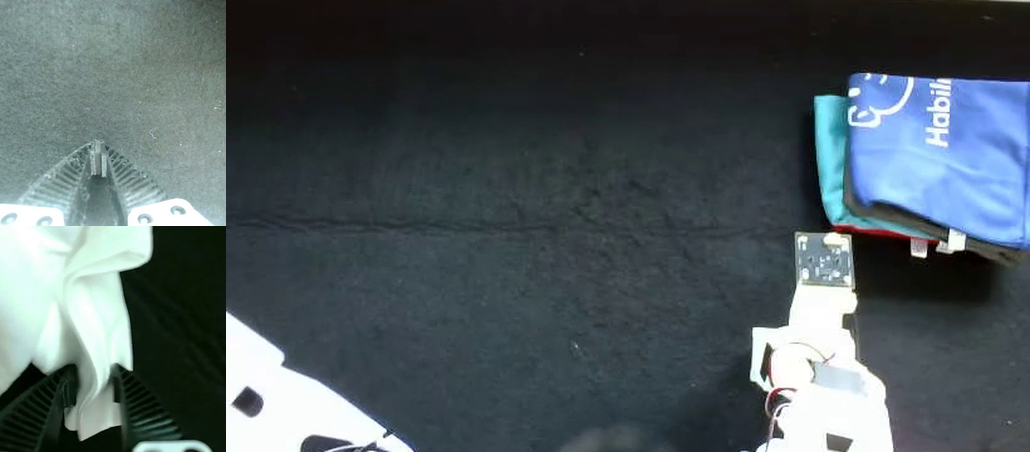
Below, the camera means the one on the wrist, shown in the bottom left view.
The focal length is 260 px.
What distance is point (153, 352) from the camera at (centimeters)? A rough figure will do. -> Around 19 cm.
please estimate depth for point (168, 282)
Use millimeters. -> About 188 mm.
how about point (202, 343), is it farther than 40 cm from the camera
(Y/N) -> N
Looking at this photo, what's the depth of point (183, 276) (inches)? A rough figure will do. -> It's about 7 in away.
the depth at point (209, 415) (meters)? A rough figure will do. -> Estimated at 0.20 m.
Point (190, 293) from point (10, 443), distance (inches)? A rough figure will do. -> I get 6 in.
